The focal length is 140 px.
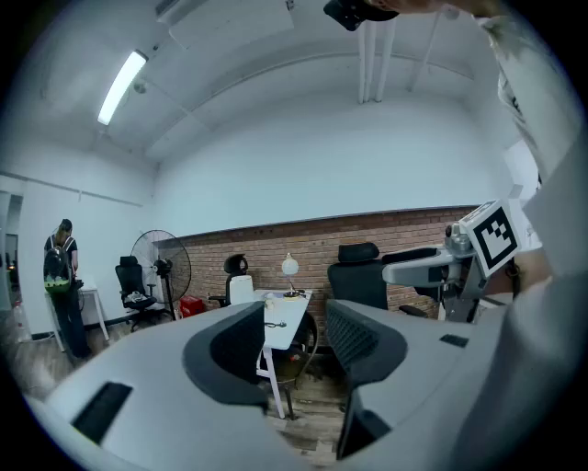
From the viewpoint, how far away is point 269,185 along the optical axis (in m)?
1.35

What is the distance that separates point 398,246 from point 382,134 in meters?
1.14

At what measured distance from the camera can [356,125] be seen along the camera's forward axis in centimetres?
117.1

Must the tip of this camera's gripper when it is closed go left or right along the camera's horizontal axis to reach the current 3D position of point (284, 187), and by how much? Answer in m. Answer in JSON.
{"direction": "left", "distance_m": 0.125}

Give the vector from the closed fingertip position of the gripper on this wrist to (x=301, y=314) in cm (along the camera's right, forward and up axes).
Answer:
(2.6, 69.6, -44.5)

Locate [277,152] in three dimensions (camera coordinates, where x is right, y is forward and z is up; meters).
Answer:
(-0.197, 1.349, 0.884)

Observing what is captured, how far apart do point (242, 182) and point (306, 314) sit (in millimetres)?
1483

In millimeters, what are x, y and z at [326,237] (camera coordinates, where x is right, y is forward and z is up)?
(292, 1324, -27)

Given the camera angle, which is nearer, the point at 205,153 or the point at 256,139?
the point at 256,139

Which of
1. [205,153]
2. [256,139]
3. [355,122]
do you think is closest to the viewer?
[355,122]

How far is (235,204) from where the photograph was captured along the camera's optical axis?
4.686ft

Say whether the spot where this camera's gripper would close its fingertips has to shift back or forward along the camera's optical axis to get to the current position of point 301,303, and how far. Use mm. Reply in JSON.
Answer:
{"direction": "forward", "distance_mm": 866}

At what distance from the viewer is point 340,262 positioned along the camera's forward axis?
3.641 feet

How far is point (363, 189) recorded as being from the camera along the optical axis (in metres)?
1.15

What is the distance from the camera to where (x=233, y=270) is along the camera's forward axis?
1123 mm

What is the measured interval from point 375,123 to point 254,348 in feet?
6.08

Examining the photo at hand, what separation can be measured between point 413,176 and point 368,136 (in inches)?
23.27

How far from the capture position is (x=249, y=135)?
1.46m

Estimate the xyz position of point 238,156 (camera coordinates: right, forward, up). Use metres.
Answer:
(-0.695, 1.470, 0.939)

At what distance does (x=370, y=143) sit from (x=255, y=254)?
5.436ft

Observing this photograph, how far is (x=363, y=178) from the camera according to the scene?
3.763ft

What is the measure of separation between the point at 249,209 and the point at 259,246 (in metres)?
0.42

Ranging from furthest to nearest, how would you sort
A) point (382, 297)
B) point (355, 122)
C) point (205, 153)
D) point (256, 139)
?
point (205, 153) > point (256, 139) > point (355, 122) > point (382, 297)

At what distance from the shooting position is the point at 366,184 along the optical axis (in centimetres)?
114.1

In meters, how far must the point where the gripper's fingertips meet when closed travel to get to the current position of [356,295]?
1.08

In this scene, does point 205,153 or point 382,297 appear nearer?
point 382,297

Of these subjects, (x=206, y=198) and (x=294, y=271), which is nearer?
(x=294, y=271)
